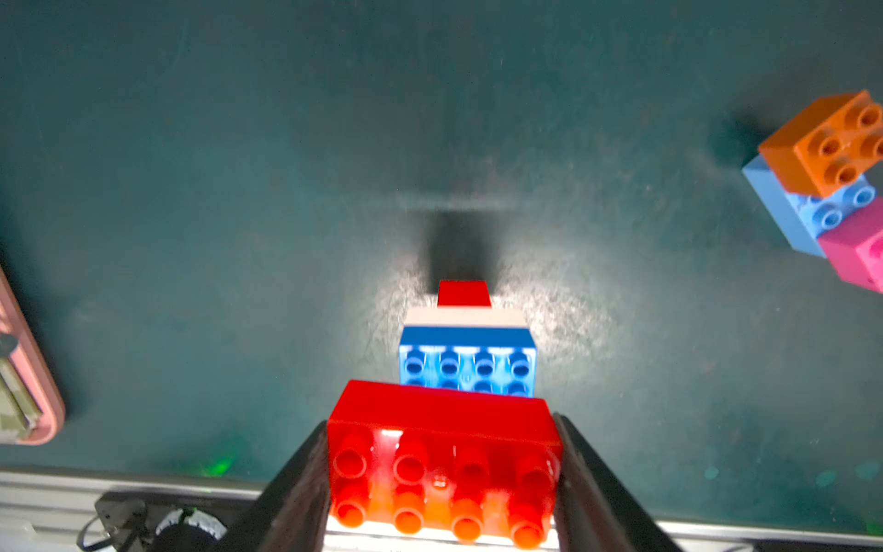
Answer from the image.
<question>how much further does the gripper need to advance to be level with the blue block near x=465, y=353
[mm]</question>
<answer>42 mm or so.</answer>
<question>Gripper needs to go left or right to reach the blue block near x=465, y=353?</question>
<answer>Pretty sure it's right.</answer>
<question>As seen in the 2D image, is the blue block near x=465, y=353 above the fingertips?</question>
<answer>Yes.</answer>
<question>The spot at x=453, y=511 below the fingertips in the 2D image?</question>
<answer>Yes.</answer>
